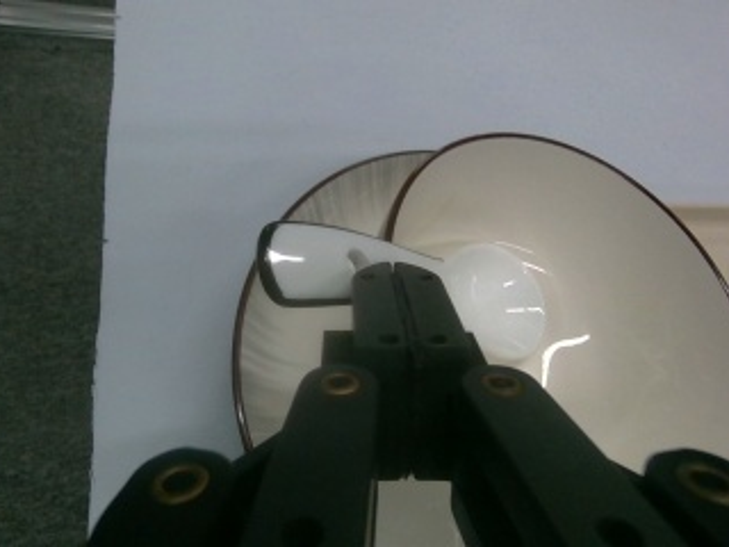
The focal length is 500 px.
Input: Identify whichever of the spoon at (317, 260) and the point at (595, 76) lies farther from the camera.
Output: the point at (595, 76)
Input: Please tell me the depth of the bowl at (613, 283) as seen from the camera.
Output: 18.2 centimetres
Input: Tell me how far into the scene the point at (718, 345) sits, measured from the camera.
Output: 15.5 centimetres
Input: Out of the point at (488, 62) and the point at (324, 283), which is closer in?
Output: the point at (324, 283)
Input: Tell me how far into the scene the point at (231, 441) sits, measured from the camera.
Output: 16.7 centimetres
Input: Is the point at (203, 44) farther from the camera than the point at (607, 240), or is it the other way around?
Output: the point at (203, 44)
